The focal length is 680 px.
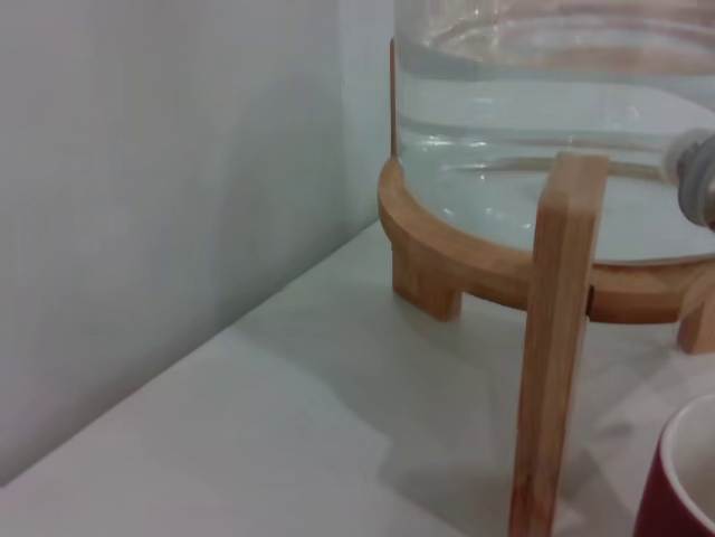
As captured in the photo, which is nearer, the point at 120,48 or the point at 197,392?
the point at 120,48

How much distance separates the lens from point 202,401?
0.314 metres

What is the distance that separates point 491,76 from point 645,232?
2.63 inches

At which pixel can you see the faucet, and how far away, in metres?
(698,173), 0.189 metres

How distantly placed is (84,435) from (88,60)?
0.515ft

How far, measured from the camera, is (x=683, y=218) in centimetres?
20.5

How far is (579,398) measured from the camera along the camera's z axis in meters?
0.305

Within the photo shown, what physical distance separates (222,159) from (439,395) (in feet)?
0.495

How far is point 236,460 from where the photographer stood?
11.18 inches

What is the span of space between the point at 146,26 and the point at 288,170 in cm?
11.7

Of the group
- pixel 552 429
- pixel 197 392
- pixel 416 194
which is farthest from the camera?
pixel 197 392

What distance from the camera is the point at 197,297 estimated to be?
346 millimetres

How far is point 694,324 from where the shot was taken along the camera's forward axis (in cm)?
31.9

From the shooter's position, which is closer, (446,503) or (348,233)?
(446,503)

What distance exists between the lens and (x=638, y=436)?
0.934 ft

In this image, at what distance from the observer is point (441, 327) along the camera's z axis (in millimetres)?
352

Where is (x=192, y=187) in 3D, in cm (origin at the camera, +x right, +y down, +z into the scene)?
(-7.3, -3.9, 31.8)

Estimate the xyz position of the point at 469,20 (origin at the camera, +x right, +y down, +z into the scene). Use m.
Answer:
(0.038, -0.080, 0.218)
